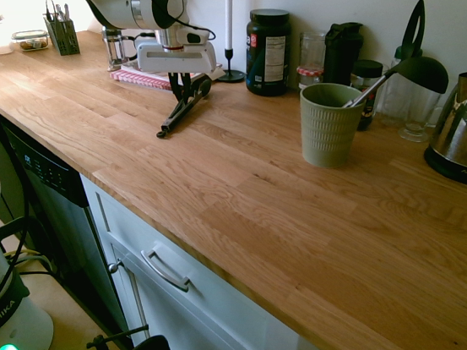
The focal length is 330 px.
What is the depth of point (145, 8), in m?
0.649
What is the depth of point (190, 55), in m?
0.819
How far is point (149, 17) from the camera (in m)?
0.658
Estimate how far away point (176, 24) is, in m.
0.759
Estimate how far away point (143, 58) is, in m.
0.835
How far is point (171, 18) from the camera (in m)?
0.679
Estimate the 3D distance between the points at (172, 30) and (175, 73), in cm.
12.2
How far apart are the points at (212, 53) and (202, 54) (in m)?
0.025
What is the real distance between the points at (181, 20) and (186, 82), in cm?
16.0
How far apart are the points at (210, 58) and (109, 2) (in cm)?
25.0
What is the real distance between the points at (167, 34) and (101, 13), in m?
0.146
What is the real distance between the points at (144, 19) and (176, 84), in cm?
22.6
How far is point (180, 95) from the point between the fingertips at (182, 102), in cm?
2.5
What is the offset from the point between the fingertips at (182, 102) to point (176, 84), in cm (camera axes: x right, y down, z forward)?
-0.8, -4.3, -4.2
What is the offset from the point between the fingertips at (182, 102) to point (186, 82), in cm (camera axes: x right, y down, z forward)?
1.8, -4.7, -4.8
